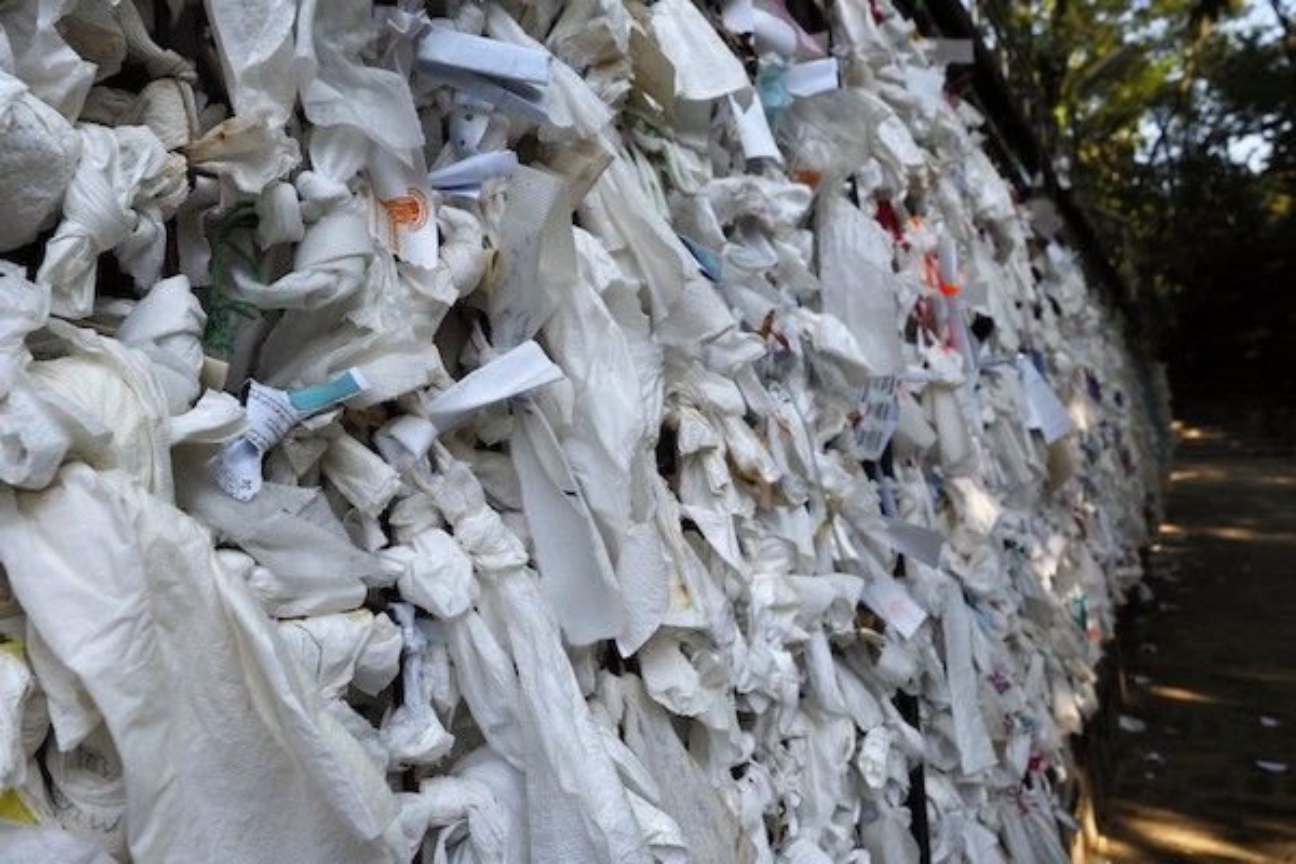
What depth would a depth sensor at the camera report for the paper note seen at <273, 428>? Give it in centimeters. Tell me briefly.
Depth: 82.9 cm.

